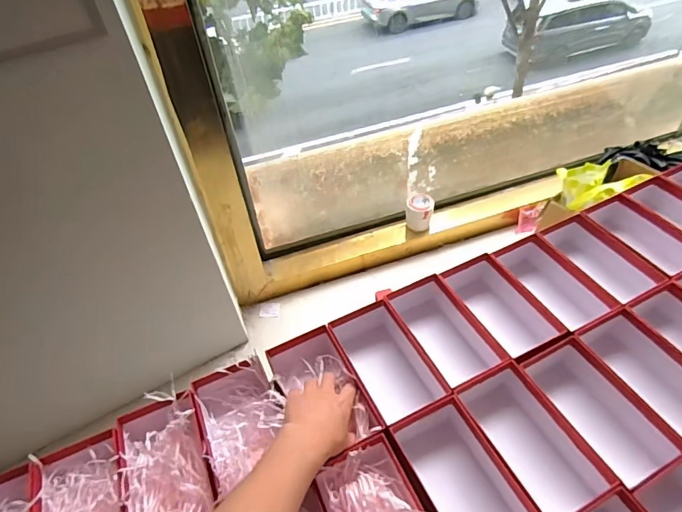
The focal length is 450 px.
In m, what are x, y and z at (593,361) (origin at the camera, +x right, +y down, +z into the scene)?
(0.301, 0.126, 0.541)

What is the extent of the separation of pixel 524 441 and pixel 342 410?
230 millimetres

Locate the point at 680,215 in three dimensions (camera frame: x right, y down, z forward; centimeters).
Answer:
(54.1, -6.4, 72.0)

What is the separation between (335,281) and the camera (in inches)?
67.94

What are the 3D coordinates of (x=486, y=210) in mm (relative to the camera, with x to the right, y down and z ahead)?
(590, -185, 1833)

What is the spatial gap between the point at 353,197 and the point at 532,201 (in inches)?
27.25

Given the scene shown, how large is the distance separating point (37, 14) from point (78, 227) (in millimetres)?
822

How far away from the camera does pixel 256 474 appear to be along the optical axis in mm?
363

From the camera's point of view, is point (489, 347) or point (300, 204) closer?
point (489, 347)

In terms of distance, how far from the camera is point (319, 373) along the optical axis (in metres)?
0.57

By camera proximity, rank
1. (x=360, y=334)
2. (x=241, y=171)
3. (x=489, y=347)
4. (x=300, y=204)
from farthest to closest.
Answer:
(x=300, y=204) > (x=241, y=171) > (x=360, y=334) > (x=489, y=347)

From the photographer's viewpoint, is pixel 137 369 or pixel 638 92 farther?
pixel 638 92

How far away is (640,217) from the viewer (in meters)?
0.71

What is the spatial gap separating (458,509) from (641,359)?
305mm

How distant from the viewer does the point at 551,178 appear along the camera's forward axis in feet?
5.55

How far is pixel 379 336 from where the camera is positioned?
2.100 feet

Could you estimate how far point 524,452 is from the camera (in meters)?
0.54

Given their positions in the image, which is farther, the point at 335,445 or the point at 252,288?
the point at 252,288

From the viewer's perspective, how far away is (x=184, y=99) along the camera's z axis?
44.56 inches

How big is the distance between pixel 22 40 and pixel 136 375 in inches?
46.56

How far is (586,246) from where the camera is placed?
70.4cm

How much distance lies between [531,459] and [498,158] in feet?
5.26

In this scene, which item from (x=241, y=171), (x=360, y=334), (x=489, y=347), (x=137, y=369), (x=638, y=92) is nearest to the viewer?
(x=489, y=347)
